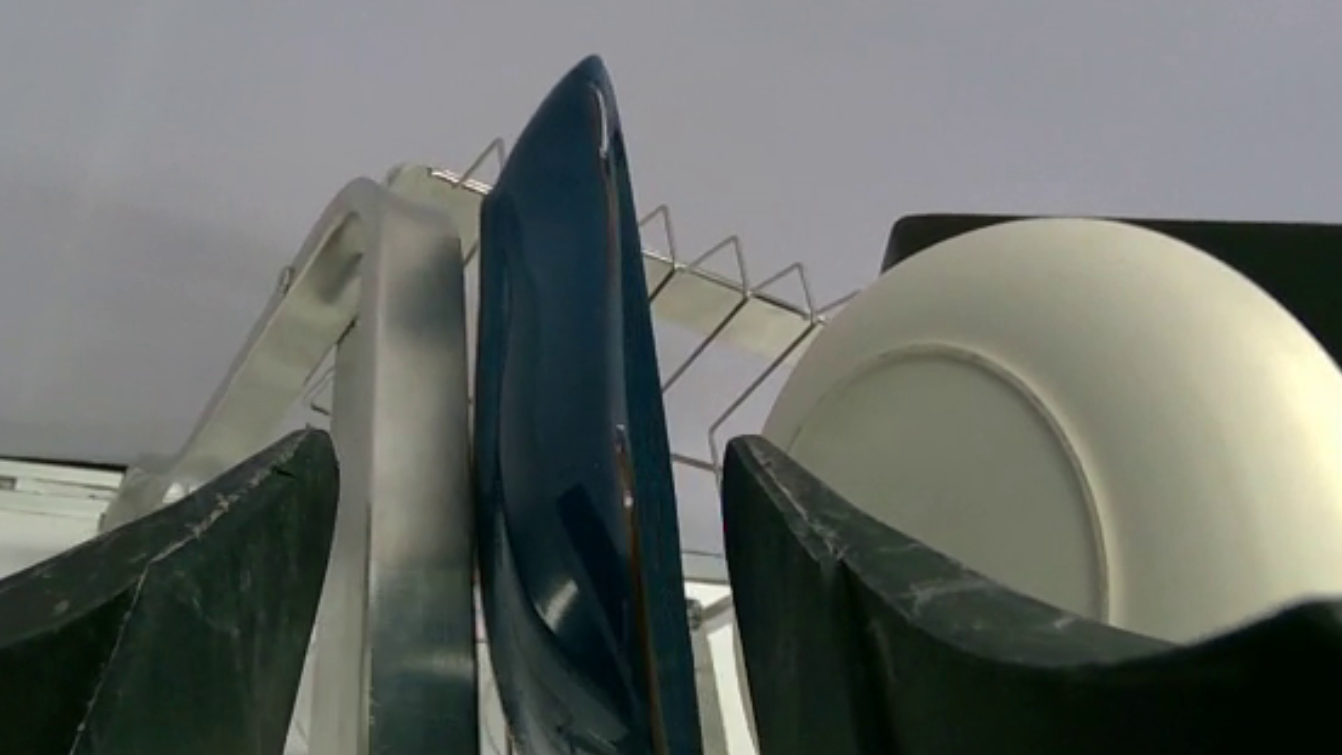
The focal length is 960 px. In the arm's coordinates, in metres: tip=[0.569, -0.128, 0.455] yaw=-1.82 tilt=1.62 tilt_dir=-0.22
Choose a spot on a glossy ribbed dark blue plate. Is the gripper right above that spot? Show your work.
Glossy ribbed dark blue plate: pixel (573, 481)
Where the gripper would land: (525, 454)
Gap right in the image ~ 0.005 m
Gap up in the image ~ -0.007 m
Image right, in the arm's axes = (cos(yaw), sin(yaw)) = (cos(-1.82), sin(-1.82)) = (-0.247, -0.969)
Image up, in the arm's axes = (-sin(yaw), cos(yaw)) = (0.969, -0.247)
Move = gap right * image right + gap up * image up = 0.005 * (-0.247, -0.969) + (-0.007) * (0.969, -0.247) = (-0.008, -0.003) m
New position = tip + move = (0.569, -0.128) + (-0.008, -0.003) = (0.561, -0.131) m
Length of the move = sqrt((-0.008)**2 + (-0.003)**2) = 0.009 m
Lined up (within 0.02 m)? 0.009 < 0.02, so yes
